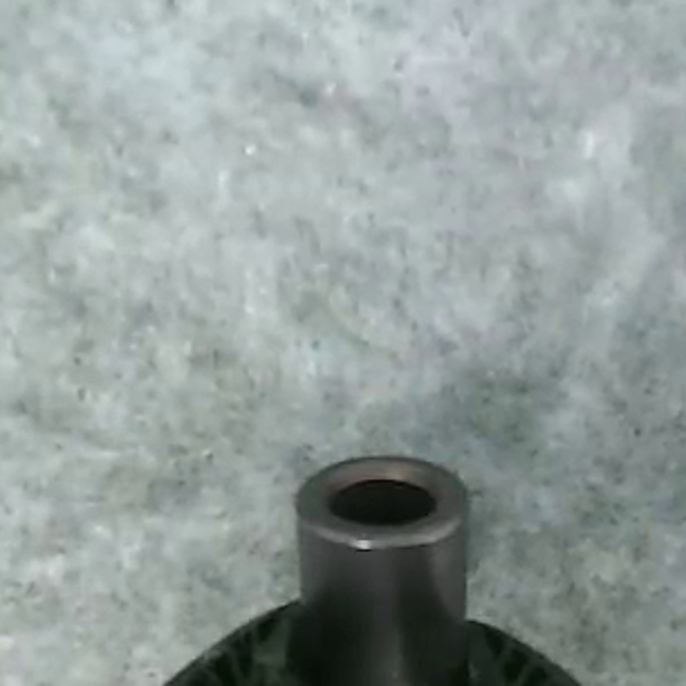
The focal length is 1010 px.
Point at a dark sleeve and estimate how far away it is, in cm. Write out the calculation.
Position in the image: (379, 590)
Edge pixels: (308, 625), (465, 625)
Span in the image = 465 - 308 = 157 px
Real span ~ 1.8 cm
Distance = focal length * real span / span in the image = 1010 * 1.8 / 157 = 11.6 cm
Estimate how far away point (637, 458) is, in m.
0.141
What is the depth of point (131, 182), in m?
0.130
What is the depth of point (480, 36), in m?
0.134
